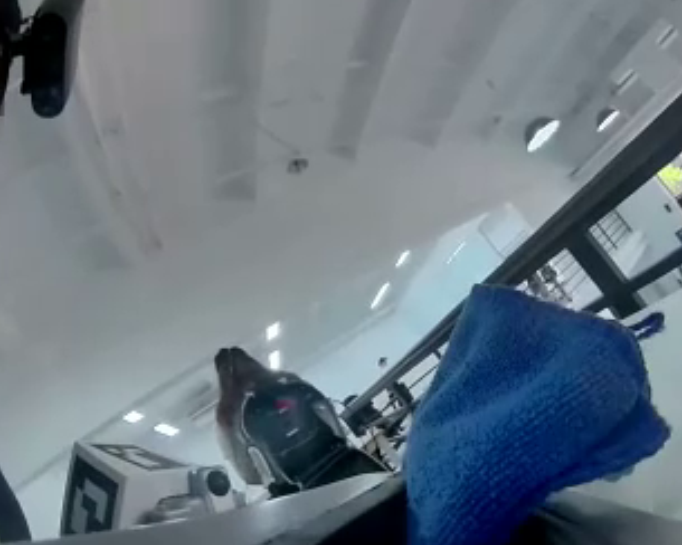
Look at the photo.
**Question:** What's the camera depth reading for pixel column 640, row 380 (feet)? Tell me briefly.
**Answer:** Somewhere near 0.2 ft.

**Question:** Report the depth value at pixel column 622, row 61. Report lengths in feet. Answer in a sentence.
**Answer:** I'd say 12.8 ft.

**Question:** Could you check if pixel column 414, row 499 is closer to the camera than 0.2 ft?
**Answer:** no

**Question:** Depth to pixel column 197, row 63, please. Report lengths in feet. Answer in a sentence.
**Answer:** It's about 8.3 ft away.

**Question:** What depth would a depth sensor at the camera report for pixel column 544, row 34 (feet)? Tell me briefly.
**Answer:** Estimated at 12.2 ft.

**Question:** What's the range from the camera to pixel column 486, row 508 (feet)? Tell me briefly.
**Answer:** About 0.2 ft from the camera.

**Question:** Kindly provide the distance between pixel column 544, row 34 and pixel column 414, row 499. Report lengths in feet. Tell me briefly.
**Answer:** Roughly 18.7 ft in a straight line.

